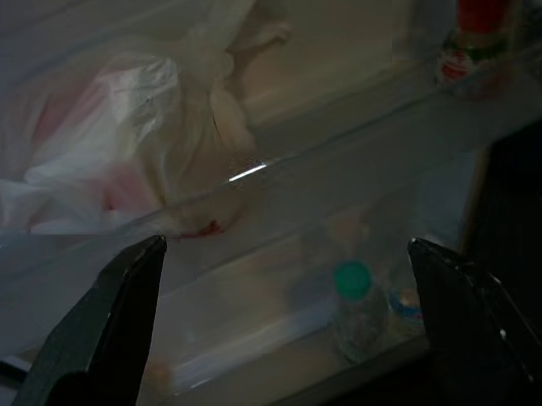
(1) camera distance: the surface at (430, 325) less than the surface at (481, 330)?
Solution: No.
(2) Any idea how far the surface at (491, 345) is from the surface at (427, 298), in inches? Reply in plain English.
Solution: Somewhere around 1.2in.
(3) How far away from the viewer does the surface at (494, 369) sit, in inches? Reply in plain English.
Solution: About 2.9in.
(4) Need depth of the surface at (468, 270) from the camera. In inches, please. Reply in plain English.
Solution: 3.4in, roughly.
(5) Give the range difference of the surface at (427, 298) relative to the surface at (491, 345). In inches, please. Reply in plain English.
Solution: 1.2in farther.
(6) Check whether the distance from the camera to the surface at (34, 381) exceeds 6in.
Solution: No.
